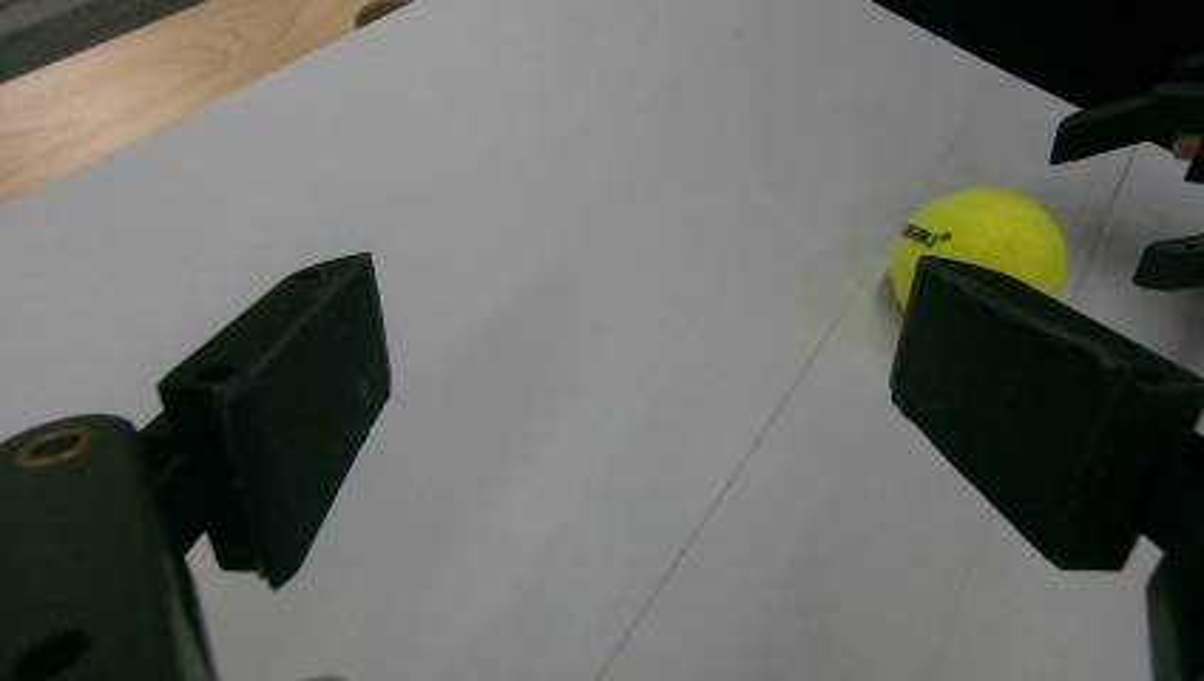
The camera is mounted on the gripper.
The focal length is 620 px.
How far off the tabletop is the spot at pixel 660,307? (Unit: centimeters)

0.0

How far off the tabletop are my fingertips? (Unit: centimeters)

13.3

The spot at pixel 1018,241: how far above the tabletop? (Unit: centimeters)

6.1

